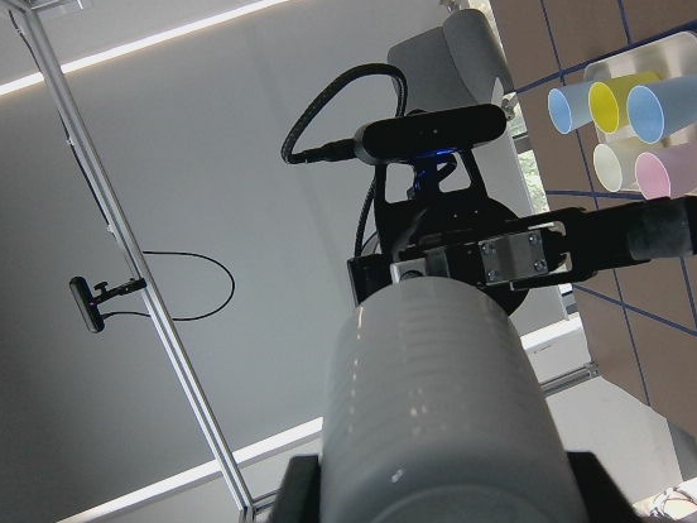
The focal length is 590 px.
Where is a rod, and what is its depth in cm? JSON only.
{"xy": [33, 27], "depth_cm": 115.0}
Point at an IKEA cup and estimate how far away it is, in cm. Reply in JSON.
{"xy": [672, 172], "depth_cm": 75.6}
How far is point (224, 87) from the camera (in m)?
2.287
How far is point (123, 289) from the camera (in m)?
1.254
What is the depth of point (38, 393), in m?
2.446
